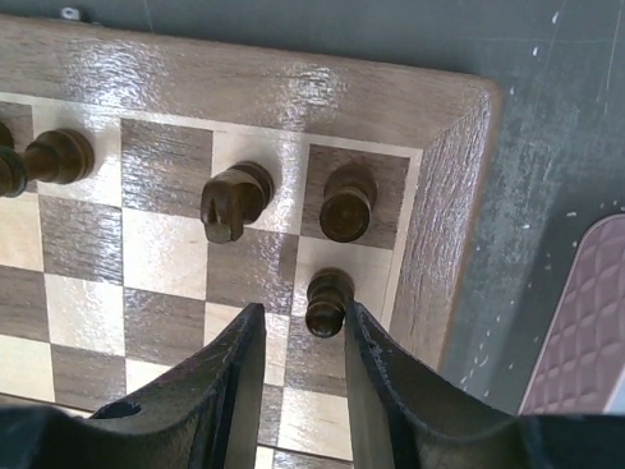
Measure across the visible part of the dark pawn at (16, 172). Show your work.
Physical span ~ 1.2 cm
Edges: (10, 148), (22, 192)
Span in pixels = sqrt((22 - 10)**2 + (192 - 148)**2) = 46 px
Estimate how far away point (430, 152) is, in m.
0.150
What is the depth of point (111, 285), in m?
0.179
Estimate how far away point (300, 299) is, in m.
0.172
